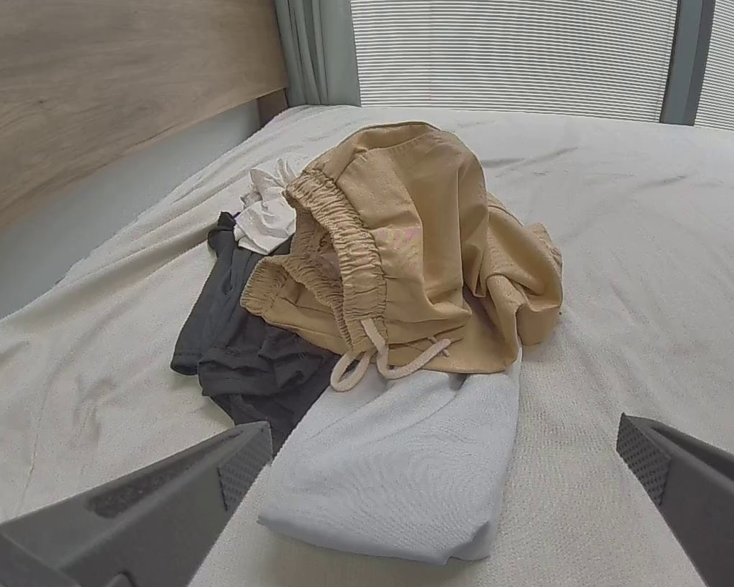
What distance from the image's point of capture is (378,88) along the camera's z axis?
4.442 ft

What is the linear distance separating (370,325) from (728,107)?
1855 millimetres

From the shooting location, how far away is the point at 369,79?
134.1 centimetres

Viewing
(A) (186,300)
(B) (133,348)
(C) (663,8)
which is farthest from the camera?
(C) (663,8)

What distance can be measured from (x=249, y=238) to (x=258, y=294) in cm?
13.3

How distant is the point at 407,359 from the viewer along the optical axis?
0.916ft

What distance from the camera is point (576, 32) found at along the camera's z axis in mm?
1065

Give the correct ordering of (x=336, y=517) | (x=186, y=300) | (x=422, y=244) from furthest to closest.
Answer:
1. (x=186, y=300)
2. (x=422, y=244)
3. (x=336, y=517)

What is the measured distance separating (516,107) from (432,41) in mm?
436

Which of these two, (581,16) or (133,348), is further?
(581,16)

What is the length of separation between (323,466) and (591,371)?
23.5 cm

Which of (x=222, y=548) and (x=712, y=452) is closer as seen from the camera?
(x=712, y=452)

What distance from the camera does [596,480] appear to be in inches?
8.39

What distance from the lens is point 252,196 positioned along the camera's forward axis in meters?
0.502

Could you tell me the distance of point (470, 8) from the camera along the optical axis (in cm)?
110.5

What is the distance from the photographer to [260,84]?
1.069 metres

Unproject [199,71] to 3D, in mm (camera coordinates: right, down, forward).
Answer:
(-430, -519, 783)

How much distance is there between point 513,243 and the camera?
0.328m

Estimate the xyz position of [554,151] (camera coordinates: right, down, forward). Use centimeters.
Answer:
(42.2, -31.9, 72.7)

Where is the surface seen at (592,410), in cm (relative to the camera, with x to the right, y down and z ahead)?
(17.4, 9.9, 25.7)

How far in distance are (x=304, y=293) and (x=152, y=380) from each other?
0.168m

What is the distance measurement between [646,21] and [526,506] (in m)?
1.735

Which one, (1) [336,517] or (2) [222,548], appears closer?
(1) [336,517]
